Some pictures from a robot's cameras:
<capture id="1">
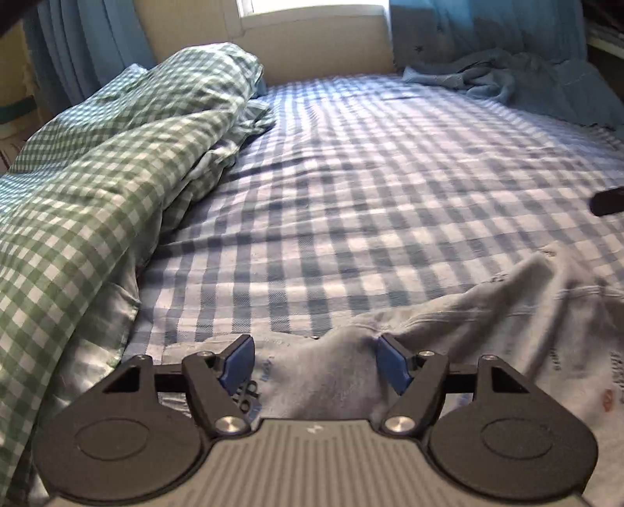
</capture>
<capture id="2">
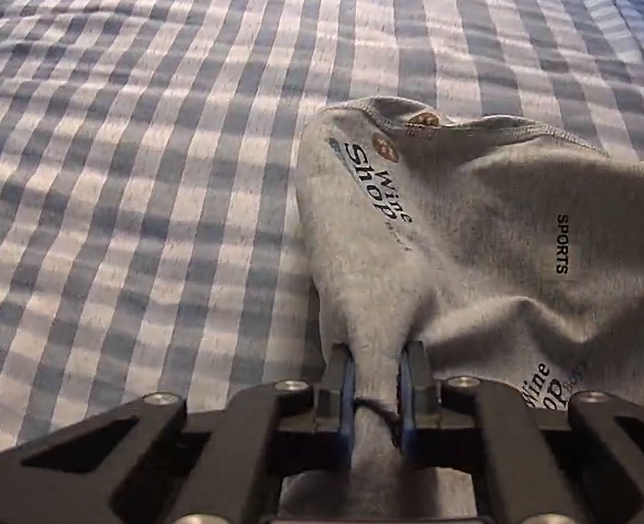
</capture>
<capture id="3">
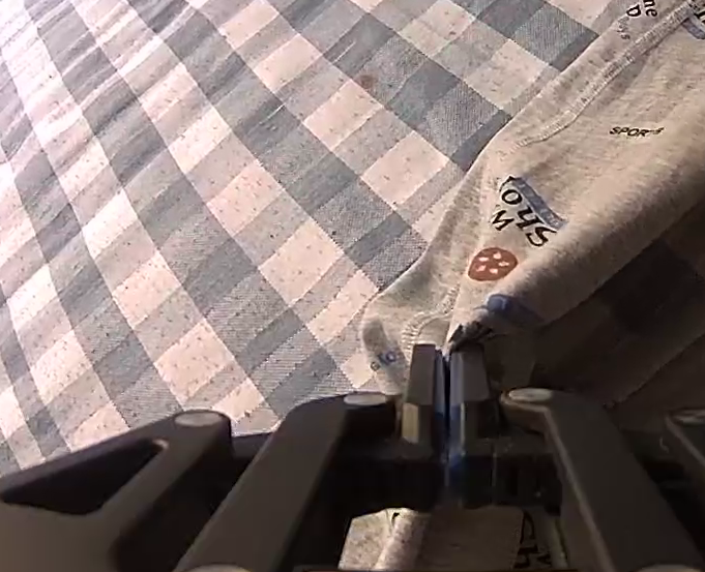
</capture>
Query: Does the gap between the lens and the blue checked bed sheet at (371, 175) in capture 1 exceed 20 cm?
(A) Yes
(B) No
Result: A
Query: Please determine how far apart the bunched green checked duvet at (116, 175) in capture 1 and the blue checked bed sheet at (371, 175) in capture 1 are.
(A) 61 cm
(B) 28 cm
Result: B
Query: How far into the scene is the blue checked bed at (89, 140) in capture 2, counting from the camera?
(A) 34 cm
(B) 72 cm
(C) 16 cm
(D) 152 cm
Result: A
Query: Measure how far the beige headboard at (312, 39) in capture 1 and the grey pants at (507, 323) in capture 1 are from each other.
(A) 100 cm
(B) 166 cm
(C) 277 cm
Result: A
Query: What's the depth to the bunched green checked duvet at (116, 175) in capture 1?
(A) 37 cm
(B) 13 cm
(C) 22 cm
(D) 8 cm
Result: C
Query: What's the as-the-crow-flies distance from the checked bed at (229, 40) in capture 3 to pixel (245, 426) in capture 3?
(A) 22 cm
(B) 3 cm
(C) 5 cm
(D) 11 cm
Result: A
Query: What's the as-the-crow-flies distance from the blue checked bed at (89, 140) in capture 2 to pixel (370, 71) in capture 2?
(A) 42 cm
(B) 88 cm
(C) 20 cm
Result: C
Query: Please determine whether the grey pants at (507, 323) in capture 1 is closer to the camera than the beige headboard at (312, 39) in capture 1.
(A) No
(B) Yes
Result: B
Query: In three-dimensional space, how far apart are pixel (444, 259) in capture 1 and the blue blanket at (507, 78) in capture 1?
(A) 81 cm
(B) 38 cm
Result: A
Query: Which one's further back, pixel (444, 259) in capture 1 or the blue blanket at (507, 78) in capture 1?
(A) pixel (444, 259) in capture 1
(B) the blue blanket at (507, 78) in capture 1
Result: B
